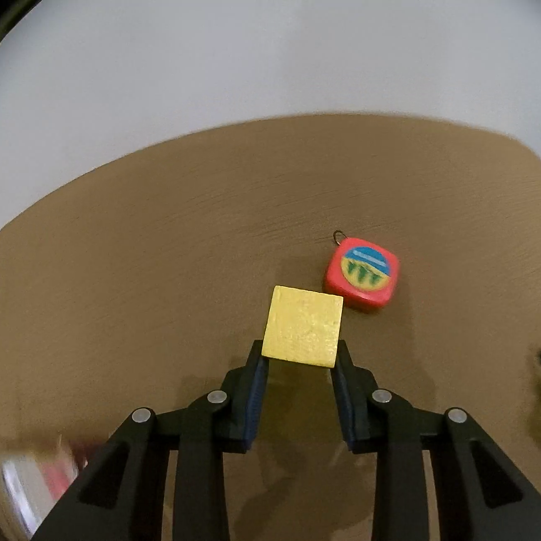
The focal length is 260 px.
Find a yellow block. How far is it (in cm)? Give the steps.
Location: (305, 320)
Opposite edges: (267, 320), (338, 332)
Size in pixels = √((338 - 267)² + (332 - 320)²) = 72 px
Actual size ≈ 2.9 cm
Distance from the camera = focal length · actual size / size in pixels = 260 · 2.9 / 72 = 10.5 cm
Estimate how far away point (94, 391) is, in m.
0.148
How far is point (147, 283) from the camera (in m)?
0.182
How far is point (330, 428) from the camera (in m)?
0.135
